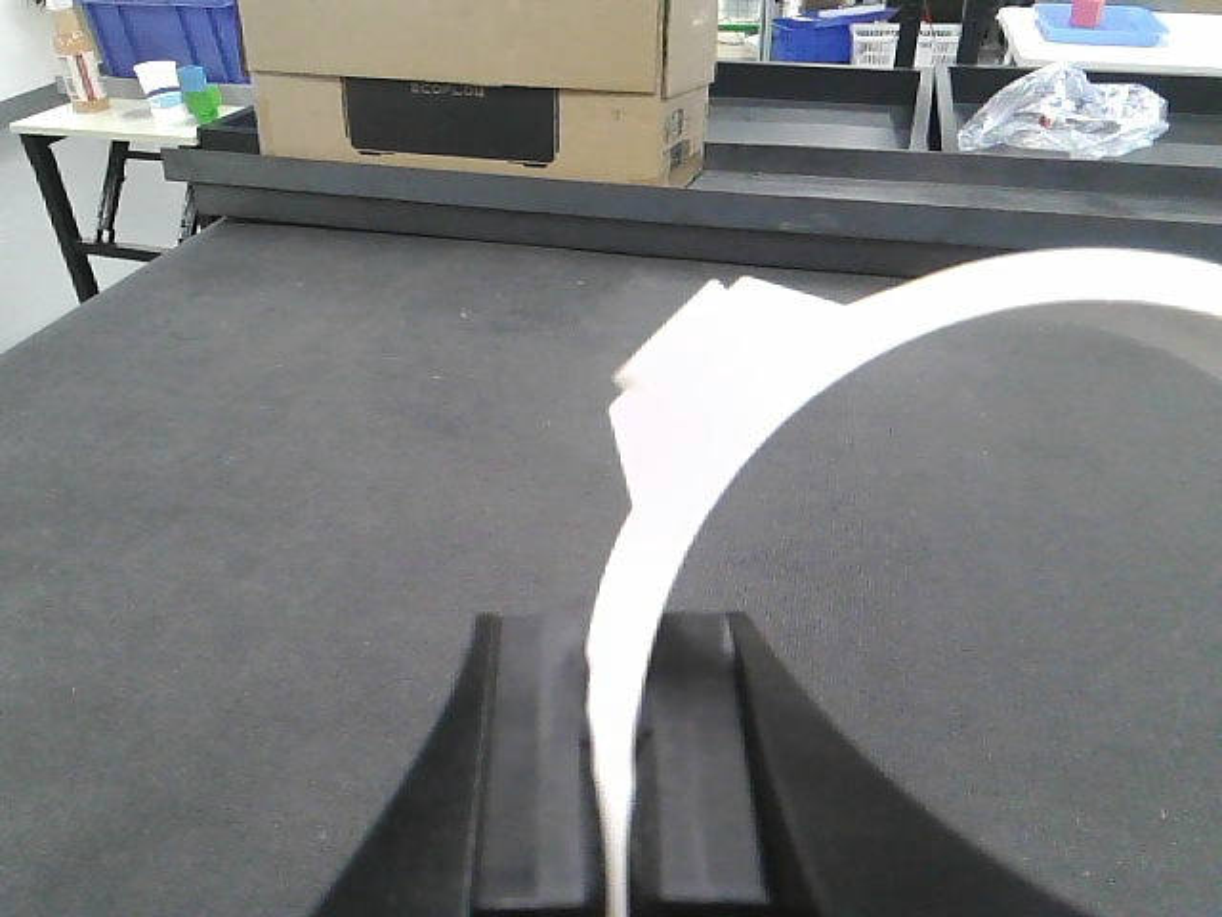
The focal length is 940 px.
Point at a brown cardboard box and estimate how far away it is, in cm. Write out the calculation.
Location: (634, 138)
Edges: (261, 122), (703, 136)
Span in the image = √((703 − 261)² + (136 − 122)²) = 442 px
True span ≈ 50.4 cm
Distance = focal length × true span / span in the image = 940 × 50.4 / 442 = 107.2 cm
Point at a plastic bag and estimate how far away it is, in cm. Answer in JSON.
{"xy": [1051, 109], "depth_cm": 142.1}
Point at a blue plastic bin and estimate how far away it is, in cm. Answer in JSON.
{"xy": [134, 29], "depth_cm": 176.1}
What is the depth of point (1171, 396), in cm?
75.8
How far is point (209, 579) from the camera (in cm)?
59.1
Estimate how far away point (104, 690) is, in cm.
51.3
